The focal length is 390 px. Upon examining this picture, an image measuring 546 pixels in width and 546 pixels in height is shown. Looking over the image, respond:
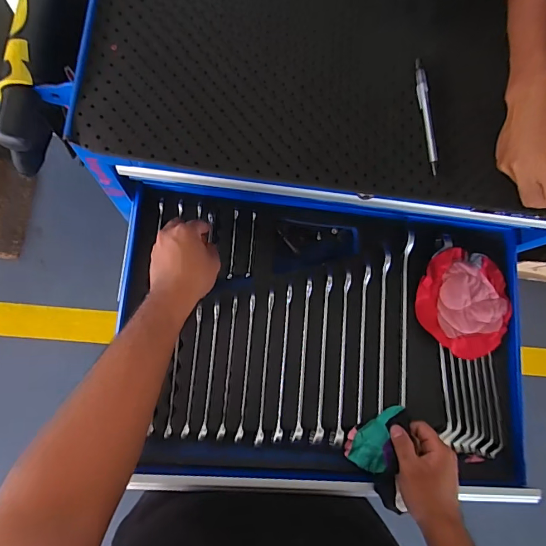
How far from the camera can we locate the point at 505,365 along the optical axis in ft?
1.976

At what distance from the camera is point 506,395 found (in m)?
0.593

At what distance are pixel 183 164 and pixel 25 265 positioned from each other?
115.6cm

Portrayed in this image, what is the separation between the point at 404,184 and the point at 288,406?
1.086 ft

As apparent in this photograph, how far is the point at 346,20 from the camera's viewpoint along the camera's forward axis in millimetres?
490

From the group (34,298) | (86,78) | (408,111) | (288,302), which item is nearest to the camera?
(86,78)

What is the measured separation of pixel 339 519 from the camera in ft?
1.516

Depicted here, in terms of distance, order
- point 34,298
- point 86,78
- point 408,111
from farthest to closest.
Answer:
point 34,298 → point 408,111 → point 86,78

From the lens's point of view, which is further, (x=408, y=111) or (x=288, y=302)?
(x=288, y=302)

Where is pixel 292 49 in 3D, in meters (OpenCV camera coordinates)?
(0.024, -0.271, 0.477)

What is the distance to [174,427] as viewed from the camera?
52.5 centimetres

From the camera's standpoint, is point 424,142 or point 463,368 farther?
point 463,368

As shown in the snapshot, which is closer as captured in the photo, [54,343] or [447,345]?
[447,345]

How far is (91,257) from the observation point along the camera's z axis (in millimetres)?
1383

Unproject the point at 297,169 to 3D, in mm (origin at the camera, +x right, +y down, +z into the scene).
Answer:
(27, -118, 445)

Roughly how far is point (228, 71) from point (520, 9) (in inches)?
14.58

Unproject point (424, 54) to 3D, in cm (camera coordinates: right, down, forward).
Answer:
(18.8, -27.1, 48.6)

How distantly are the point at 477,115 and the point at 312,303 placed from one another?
320 millimetres

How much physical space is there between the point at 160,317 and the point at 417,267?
38.6 centimetres

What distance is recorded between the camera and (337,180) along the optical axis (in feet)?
1.470

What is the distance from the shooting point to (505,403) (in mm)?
592

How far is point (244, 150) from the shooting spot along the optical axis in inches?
17.33

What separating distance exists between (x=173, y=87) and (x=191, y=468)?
1.549ft
